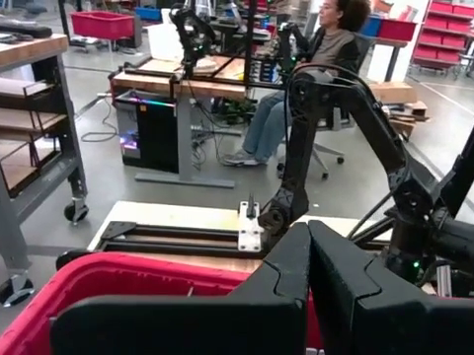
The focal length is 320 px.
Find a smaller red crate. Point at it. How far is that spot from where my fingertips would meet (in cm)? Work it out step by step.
Where the fingertips would meet: pixel (310, 235), depth ≈ 11.0 cm
Smaller red crate: pixel (395, 30), depth ≈ 340.8 cm
Forward = object depth - fingertip depth = 340.8 - 11.0 = 329.8 cm
Right of the fingertips ≈ 122.2 cm
Down from the fingertips ≈ -163.1 cm
Total distance = √(forward² + right² + down²) = √(329.8² + 122.2² + (-163.1)²) = 387.7 cm
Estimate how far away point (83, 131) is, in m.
2.80
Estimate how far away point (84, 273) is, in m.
0.41
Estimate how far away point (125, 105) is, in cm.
222.6
